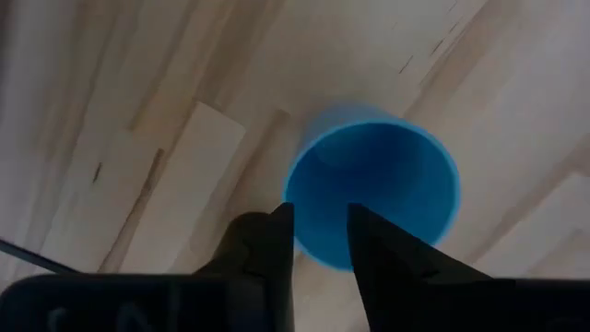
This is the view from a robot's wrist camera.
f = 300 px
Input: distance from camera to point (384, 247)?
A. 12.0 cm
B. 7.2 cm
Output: B.
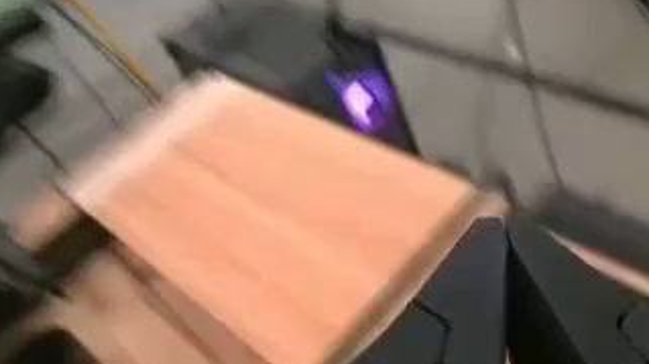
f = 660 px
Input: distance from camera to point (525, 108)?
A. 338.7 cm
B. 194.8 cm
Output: B.
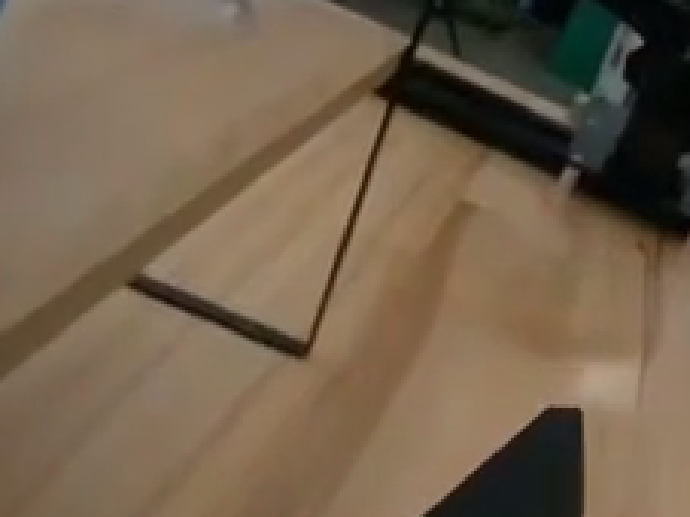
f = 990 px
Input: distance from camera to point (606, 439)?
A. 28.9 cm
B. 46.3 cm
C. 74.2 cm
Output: B.
